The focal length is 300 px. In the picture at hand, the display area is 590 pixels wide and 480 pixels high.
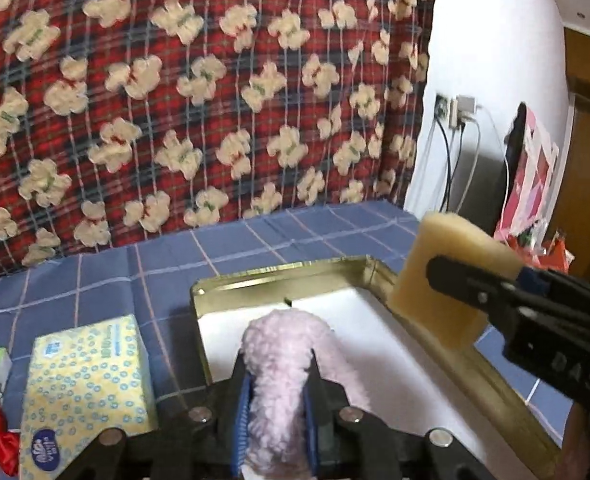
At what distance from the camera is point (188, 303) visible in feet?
0.949

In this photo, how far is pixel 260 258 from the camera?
0.391 m

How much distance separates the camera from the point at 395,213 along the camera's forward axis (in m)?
0.600

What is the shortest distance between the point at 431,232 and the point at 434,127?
70.6 cm

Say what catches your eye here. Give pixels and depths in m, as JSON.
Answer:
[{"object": "yellow tissue pack", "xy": [85, 393], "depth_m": 0.122}, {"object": "gold-rimmed tray", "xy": [285, 282], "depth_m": 0.284}, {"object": "fluffy pale pink scrunchie", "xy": [280, 388], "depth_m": 0.086}, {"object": "sponge", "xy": [414, 296], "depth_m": 0.152}, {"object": "red patterned blanket", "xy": [140, 99], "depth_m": 0.318}]

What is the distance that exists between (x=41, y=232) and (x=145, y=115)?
0.218 m

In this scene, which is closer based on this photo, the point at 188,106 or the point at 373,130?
the point at 188,106

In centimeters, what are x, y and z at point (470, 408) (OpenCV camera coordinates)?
(15.3, 13.5, 18.6)

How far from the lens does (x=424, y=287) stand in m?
0.147

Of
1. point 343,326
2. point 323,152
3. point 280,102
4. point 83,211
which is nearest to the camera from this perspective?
point 343,326

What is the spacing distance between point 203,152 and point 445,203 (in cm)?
63.2

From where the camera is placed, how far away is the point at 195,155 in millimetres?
410

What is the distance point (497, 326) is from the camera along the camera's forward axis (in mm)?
99

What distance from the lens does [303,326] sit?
116 mm

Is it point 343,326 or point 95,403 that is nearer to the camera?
point 95,403

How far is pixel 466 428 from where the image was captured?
0.557ft

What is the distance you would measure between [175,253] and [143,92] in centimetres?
22.8

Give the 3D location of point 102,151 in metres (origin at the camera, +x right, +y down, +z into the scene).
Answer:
(-0.248, -0.127, 0.315)
